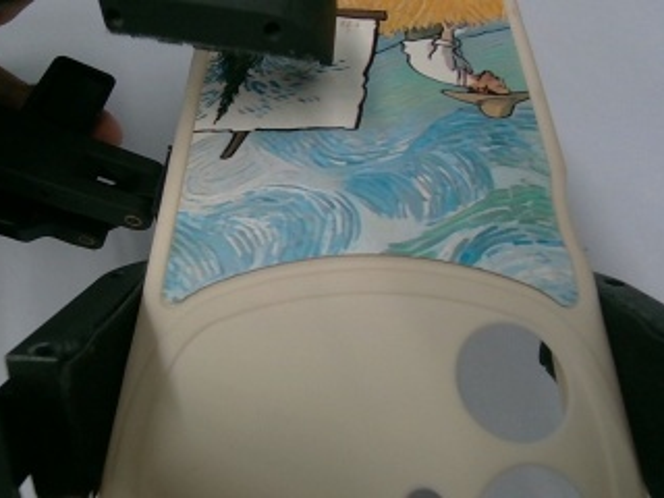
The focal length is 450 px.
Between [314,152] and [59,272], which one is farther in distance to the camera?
[59,272]

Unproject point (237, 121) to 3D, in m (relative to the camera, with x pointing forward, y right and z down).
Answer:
(0.084, -0.018, -0.024)

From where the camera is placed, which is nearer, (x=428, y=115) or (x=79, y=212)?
(x=428, y=115)

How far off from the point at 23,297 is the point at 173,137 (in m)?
0.105

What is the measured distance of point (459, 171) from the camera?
7.8 centimetres

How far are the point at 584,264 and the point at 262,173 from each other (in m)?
0.054

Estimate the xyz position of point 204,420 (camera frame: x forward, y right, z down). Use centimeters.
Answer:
(6.2, -1.8, 2.4)

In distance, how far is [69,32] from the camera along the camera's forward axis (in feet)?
0.920

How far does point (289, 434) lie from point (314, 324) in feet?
0.051

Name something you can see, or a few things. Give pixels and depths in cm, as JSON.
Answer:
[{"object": "case", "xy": [360, 343], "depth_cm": 6.5}]

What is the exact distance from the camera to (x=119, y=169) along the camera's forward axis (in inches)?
4.95

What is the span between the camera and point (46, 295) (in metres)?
0.201

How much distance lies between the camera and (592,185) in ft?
0.621

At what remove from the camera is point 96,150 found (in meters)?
0.124

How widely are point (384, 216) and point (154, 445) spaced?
4.8 cm

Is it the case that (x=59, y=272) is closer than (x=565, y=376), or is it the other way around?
(x=565, y=376)

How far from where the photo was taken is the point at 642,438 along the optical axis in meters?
0.066

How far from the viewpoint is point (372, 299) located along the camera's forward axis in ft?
0.222
